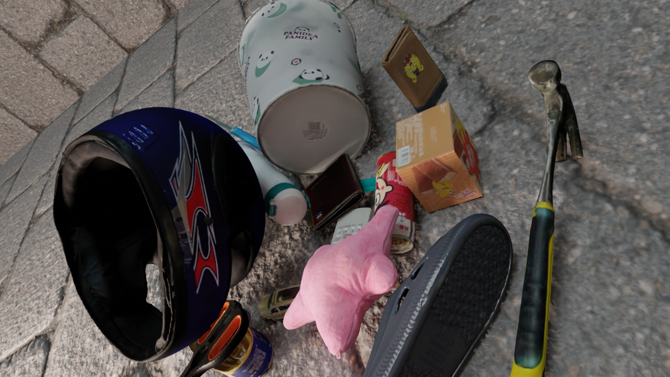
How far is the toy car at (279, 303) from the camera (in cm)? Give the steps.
Opposite edges: (260, 317), (299, 285)
Real size parallel to the image plane ~ 7.1 cm
Size in the image = sqrt((299 - 260)**2 + (317 - 285)**2) = 50 px
Focal length ~ 480 px
Depth = focal length * real size / size in the image = 480 * 7.1 / 50 = 68.2 cm
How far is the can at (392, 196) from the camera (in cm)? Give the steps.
Opposite edges: (394, 151), (394, 253)
Real size parallel to the image plane ~ 13.7 cm
Size in the image = 253 - 151 = 102 px
Depth = focal length * real size / size in the image = 480 * 13.7 / 102 = 64.5 cm
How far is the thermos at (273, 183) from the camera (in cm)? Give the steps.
Opposite edges: (251, 146), (284, 226)
Real size parallel to the image plane ~ 14.4 cm
Size in the image = sqrt((284 - 251)**2 + (226 - 146)**2) = 87 px
Depth = focal length * real size / size in the image = 480 * 14.4 / 87 = 79.4 cm
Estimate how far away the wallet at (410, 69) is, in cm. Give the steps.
Opposite edges: (393, 42), (437, 103)
Real size parallel to the image plane ~ 11.9 cm
Size in the image = sqrt((437 - 393)**2 + (103 - 42)**2) = 75 px
Depth = focal length * real size / size in the image = 480 * 11.9 / 75 = 76.2 cm
